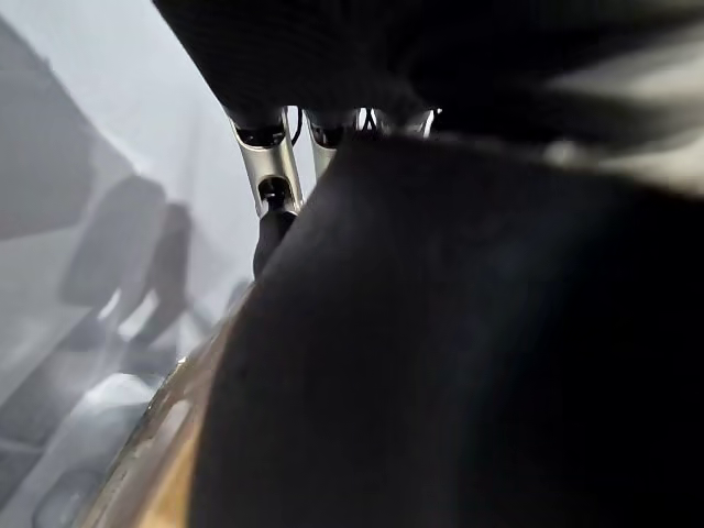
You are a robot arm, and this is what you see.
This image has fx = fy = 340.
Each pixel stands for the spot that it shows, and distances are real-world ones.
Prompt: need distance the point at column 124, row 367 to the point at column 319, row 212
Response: 9 inches

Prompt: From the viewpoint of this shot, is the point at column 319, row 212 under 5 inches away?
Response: yep

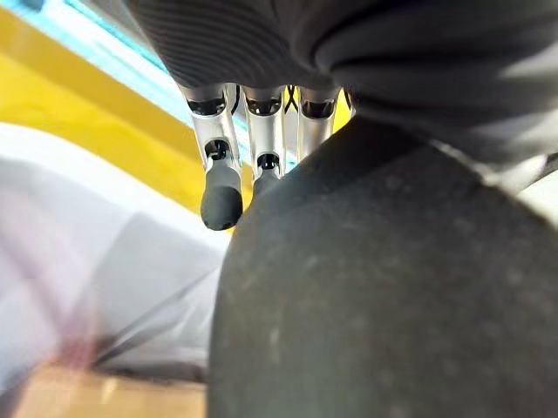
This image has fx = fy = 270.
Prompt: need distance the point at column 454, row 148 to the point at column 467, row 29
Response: 1 inch

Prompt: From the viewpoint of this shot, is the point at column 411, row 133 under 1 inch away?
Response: nope

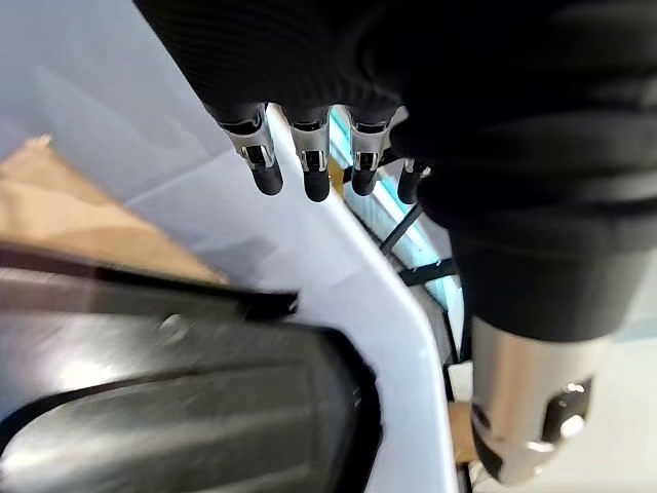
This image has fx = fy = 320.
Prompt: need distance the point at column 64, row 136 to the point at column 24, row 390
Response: 6 inches

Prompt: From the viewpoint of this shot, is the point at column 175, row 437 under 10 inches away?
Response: yep

